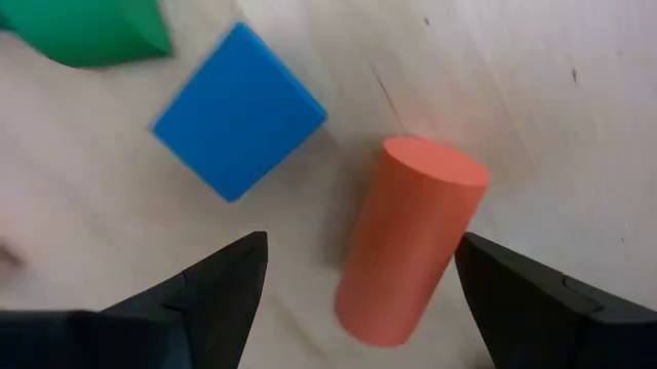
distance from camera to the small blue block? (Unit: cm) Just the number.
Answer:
7.8
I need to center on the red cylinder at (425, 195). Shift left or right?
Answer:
right
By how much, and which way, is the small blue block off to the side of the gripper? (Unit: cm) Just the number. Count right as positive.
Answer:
-3.1
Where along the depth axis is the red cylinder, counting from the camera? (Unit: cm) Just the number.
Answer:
7.4
